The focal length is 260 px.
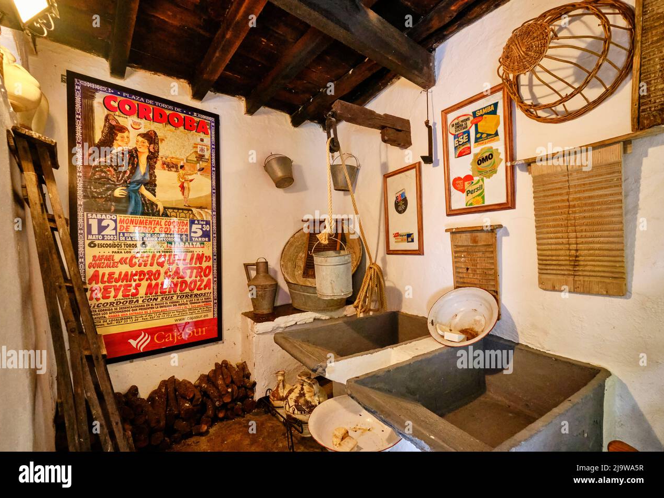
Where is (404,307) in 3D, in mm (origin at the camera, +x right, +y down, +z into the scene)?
(701, 563, 2530)

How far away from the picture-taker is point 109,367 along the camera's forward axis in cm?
214

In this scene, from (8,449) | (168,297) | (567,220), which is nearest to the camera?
(8,449)

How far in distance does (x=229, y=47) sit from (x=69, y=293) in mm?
2014

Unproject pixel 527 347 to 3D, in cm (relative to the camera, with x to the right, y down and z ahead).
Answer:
(121, 61, 163)

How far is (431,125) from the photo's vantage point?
7.28ft

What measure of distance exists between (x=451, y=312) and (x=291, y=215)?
2.07m

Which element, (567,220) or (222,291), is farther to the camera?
(222,291)

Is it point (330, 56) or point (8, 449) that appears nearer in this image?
point (8, 449)

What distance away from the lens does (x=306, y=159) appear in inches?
130

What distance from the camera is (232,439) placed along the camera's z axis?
2191 millimetres

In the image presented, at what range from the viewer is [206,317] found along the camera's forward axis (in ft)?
8.54

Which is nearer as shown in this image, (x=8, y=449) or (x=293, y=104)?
(x=8, y=449)

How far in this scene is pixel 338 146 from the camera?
2049 mm

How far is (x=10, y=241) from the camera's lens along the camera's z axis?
1.17m

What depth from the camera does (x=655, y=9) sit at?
1160 mm

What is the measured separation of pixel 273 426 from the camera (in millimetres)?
2349

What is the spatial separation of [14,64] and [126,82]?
1.11m

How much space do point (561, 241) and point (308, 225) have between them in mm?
2299

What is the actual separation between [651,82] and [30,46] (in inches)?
150

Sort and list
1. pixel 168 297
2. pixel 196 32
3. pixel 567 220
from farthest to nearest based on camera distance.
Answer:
1. pixel 168 297
2. pixel 196 32
3. pixel 567 220

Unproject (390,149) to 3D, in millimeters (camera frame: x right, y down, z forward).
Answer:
(590, -1005, 2658)

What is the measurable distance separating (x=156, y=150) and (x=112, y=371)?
6.32ft
